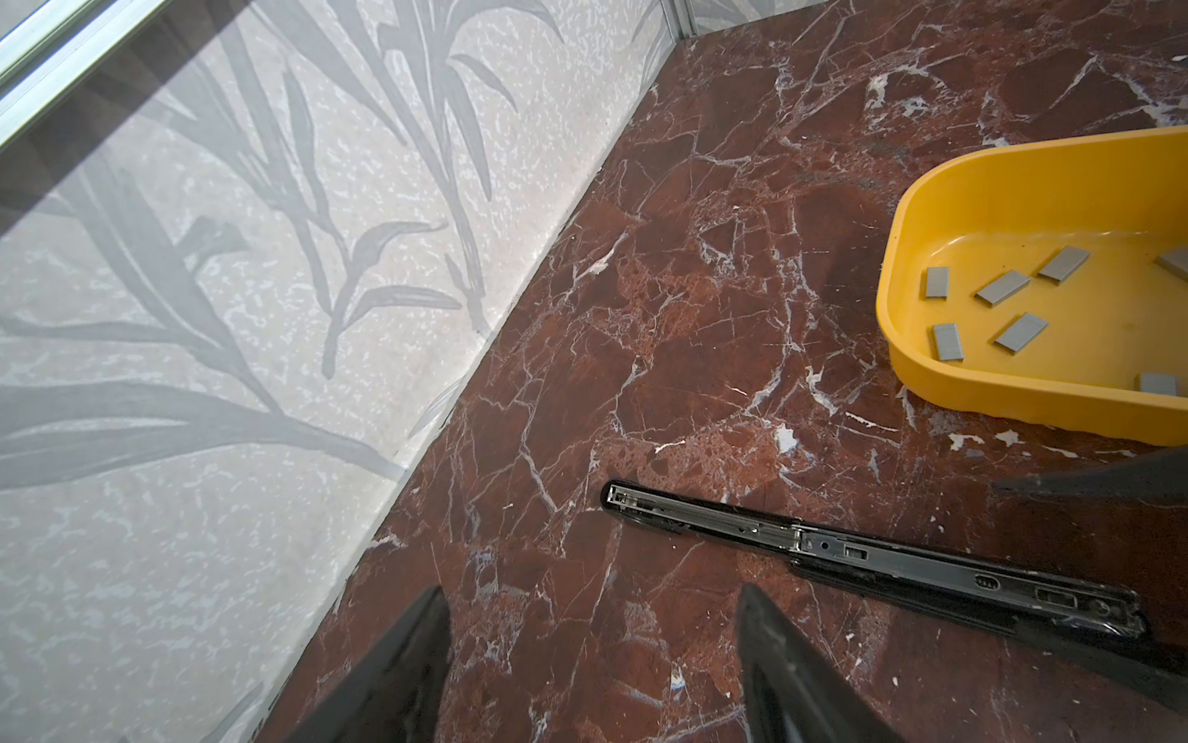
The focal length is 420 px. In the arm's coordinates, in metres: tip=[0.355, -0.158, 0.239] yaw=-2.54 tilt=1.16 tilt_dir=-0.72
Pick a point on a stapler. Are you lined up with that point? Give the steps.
Stapler: pixel (868, 559)
Where the gripper would land if lowered straight down: (773, 662)
Offset right in the picture ~ 0.067 m
Offset up in the picture ~ 0.043 m
Picture right, in the arm's axes = (cos(yaw), sin(yaw)) = (cos(-2.54), sin(-2.54)) = (-0.824, -0.566)
Picture up, in the arm's axes = (-sin(yaw), cos(yaw)) = (0.566, -0.824)
Move = offset right * picture right + offset up * picture up = 0.067 * (-0.824, -0.566) + 0.043 * (0.566, -0.824) = (-0.031, -0.073) m
New position = tip + move = (0.355, -0.158) + (-0.031, -0.073) = (0.324, -0.231) m
Distance to move = sqrt((-0.031)**2 + (-0.073)**2) = 0.079 m
Lined up (within 0.02 m)? 0.079 >= 0.02, so no
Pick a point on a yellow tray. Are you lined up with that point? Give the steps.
Yellow tray: pixel (964, 401)
Where the gripper would land if lowered straight down: (773, 662)
Offset right in the picture ~ 0.144 m
Offset up in the picture ~ 0.115 m
Picture right, in the arm's axes = (cos(yaw), sin(yaw)) = (cos(-2.54), sin(-2.54)) = (-0.824, -0.566)
Picture up, in the arm's axes = (-sin(yaw), cos(yaw)) = (0.566, -0.824)
Move = offset right * picture right + offset up * picture up = 0.144 * (-0.824, -0.566) + 0.115 * (0.566, -0.824) = (-0.054, -0.176) m
New position = tip + move = (0.355, -0.158) + (-0.054, -0.176) = (0.301, -0.334) m
Distance to move = sqrt((-0.054)**2 + (-0.176)**2) = 0.184 m
Lined up (within 0.02 m)? 0.184 >= 0.02, so no
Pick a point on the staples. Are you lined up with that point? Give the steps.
Staples: pixel (1003, 286)
Where the gripper would land if lowered straight down: (773, 662)
Offset right in the picture ~ 0.204 m
Offset up in the picture ~ 0.195 m
Picture right, in the arm's axes = (cos(yaw), sin(yaw)) = (cos(-2.54), sin(-2.54)) = (-0.824, -0.566)
Picture up, in the arm's axes = (-sin(yaw), cos(yaw)) = (0.566, -0.824)
Move = offset right * picture right + offset up * picture up = 0.204 * (-0.824, -0.566) + 0.195 * (0.566, -0.824) = (-0.058, -0.276) m
New position = tip + move = (0.355, -0.158) + (-0.058, -0.276) = (0.297, -0.434) m
Distance to move = sqrt((-0.058)**2 + (-0.276)**2) = 0.282 m
Lined up (within 0.02 m)? 0.282 >= 0.02, so no
